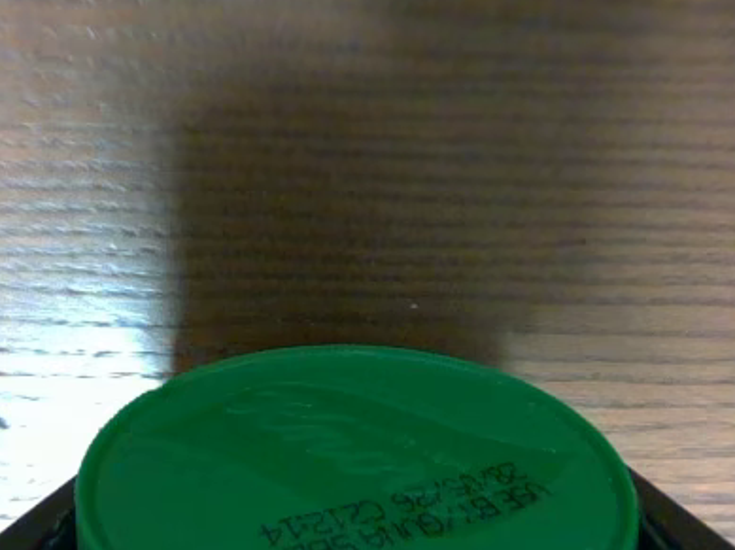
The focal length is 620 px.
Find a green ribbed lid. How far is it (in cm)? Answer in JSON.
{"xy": [337, 486], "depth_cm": 6.9}
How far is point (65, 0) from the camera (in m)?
0.104
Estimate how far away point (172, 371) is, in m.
0.117
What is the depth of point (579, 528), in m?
0.066
